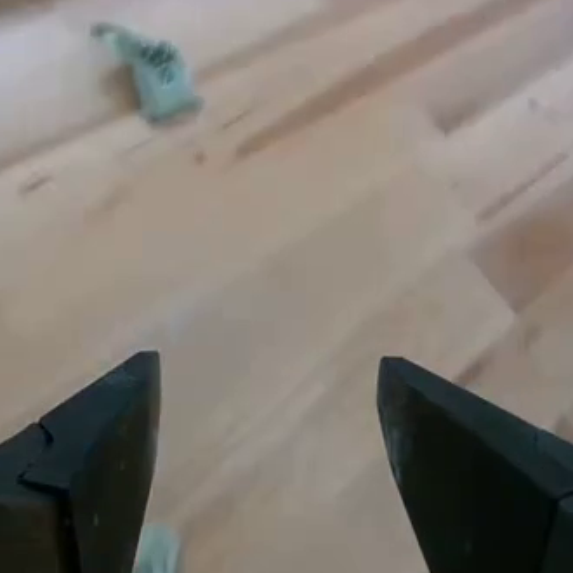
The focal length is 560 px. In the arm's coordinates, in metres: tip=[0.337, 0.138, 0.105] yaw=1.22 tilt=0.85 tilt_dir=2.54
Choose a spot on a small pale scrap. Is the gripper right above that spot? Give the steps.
Small pale scrap: pixel (171, 99)
Going straight down, the gripper lands at: (176, 472)
Gap right in the picture ≈ -0.011 m
Gap up in the picture ≈ 0.162 m
Picture right, in the arm's axes = (cos(yaw), sin(yaw)) = (cos(1.22), sin(1.22)) = (0.344, 0.939)
Picture up, in the arm's axes = (-sin(yaw), cos(yaw)) = (-0.939, 0.344)
Move = gap right · picture right + gap up · picture up = -0.011 · (0.344, 0.939) + 0.162 · (-0.939, 0.344) = (-0.156, 0.045) m
Goal = tip + move = (0.337, 0.138) + (-0.156, 0.045) = (0.181, 0.183) m
Distance to move = √((-0.156)² + 0.045²) = 0.162 m
Lined up (within 0.02 m)? 0.162 ≥ 0.02, so no
